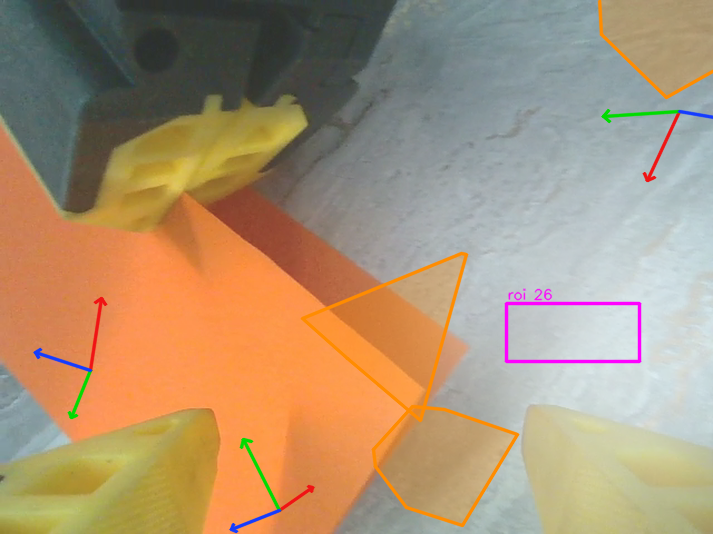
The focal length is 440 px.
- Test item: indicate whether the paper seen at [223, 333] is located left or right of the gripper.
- Left.
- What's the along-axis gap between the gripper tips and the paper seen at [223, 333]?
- 22 millimeters.
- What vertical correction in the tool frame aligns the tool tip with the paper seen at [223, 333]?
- Up: 10 millimeters.
